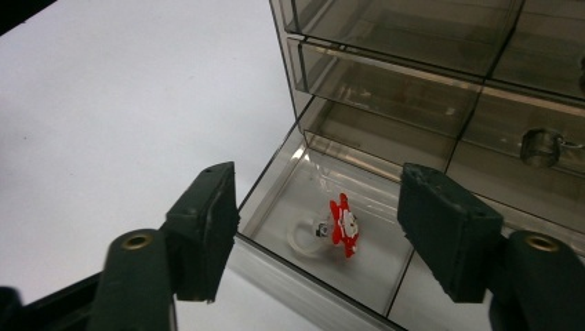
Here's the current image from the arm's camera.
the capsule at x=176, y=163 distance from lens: capsule not visible
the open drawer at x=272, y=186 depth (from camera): 16.6 centimetres
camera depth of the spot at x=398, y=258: 13.9 centimetres
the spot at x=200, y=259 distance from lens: 6.6 centimetres
